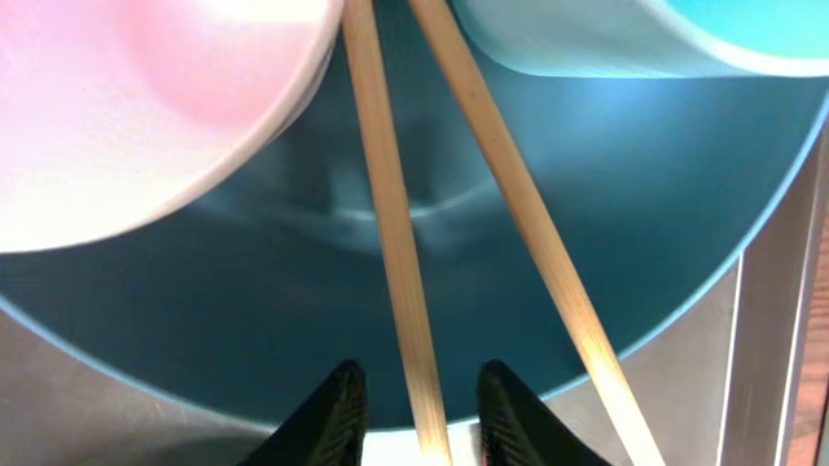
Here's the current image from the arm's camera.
Measured against the claw, the blue plate at 298,285 lies left.
Relative to the end effector, the light blue cup at 622,40 falls on the right.
Distance from the claw tips to the pink cup at 131,118 is estimated at 7.4 cm.
